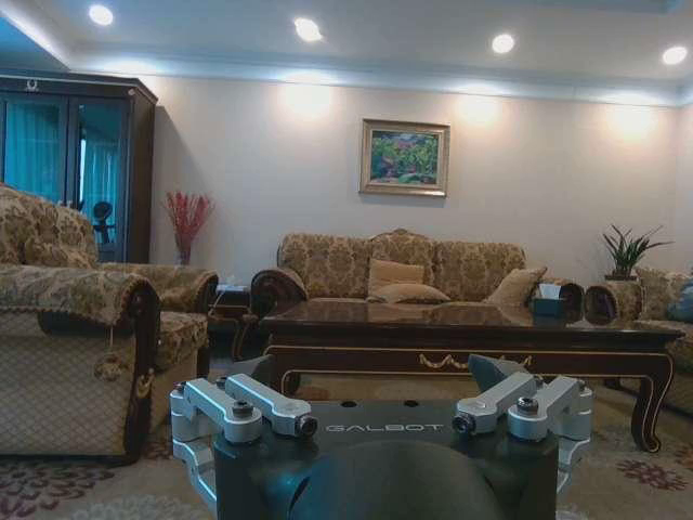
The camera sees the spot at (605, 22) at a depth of three hundred thirteen centimetres.
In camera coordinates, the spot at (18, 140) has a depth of three hundred thirty-three centimetres.
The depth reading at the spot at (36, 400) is one hundred forty-four centimetres.
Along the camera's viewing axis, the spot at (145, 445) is one hundred sixty-six centimetres out.
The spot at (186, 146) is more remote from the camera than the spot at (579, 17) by sixty-eight centimetres.
